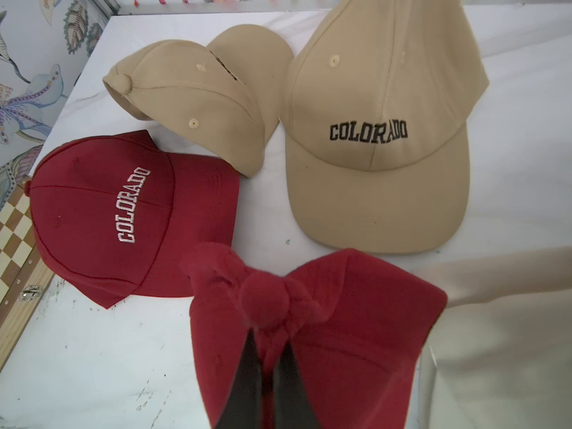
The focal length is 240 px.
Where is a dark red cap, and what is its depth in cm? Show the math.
Pixel: (126, 203)
Edges: (34, 232), (236, 202)
Apparent size = √((236 - 34)² + (232 - 202)²) = 204 px
True size ≈ 19.6 cm
Depth = focal length · true size / apparent size = 240 · 19.6 / 204 = 23.1 cm
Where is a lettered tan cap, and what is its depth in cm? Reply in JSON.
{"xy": [386, 81], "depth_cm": 17.9}
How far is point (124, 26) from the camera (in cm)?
44.2
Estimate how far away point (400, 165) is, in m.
0.219
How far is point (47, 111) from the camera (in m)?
0.453
